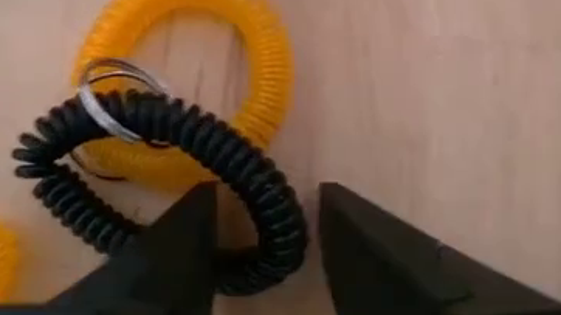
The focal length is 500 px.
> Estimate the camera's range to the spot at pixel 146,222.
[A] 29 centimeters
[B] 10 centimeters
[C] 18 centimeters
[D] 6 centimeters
[B]
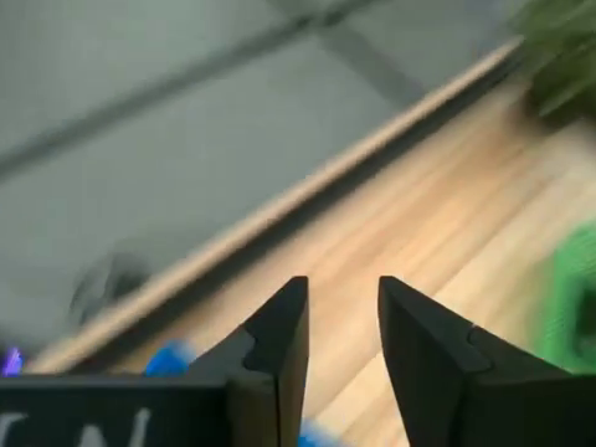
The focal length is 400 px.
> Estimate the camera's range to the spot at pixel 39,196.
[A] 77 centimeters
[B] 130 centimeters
[B]
